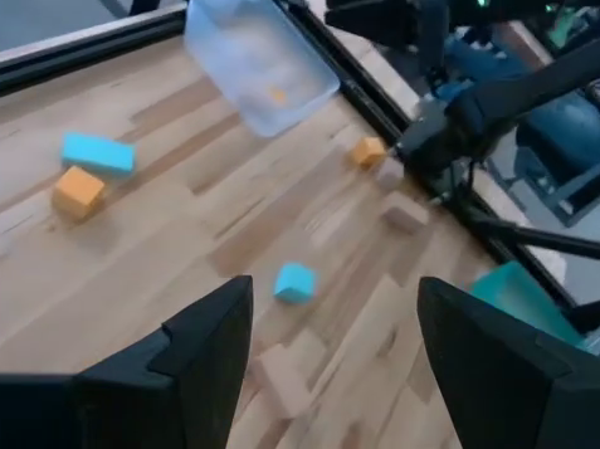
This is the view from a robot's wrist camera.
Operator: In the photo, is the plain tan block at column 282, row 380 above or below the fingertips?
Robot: below
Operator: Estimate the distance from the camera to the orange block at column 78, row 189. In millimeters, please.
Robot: 348
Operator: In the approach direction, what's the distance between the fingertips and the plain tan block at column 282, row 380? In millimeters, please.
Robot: 206
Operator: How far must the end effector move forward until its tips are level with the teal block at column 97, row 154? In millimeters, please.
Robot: 289
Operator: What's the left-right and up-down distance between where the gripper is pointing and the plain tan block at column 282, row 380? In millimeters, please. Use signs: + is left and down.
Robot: [32, 205]
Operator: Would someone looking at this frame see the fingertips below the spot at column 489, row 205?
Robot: yes
